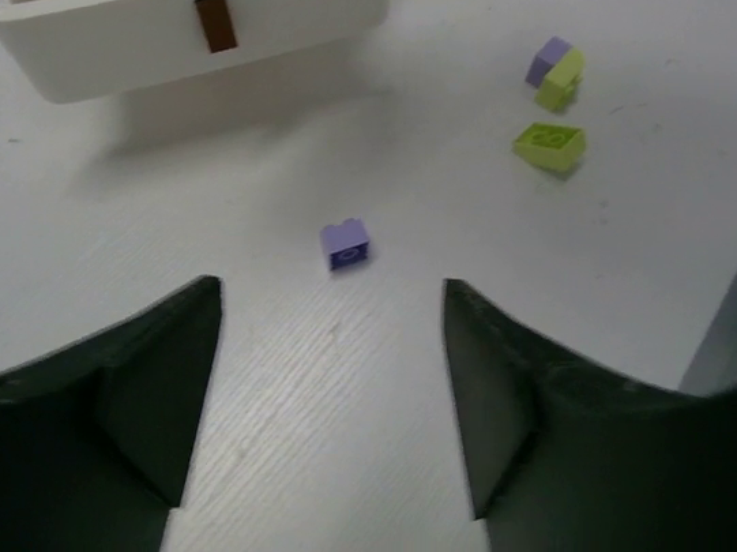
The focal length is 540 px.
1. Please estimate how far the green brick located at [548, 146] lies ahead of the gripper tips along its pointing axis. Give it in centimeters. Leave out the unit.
24.4
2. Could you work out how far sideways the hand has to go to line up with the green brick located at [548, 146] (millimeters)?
right: 164
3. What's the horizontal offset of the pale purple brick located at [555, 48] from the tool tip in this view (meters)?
right: 0.182
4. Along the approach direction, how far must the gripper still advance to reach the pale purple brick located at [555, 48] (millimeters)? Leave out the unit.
336
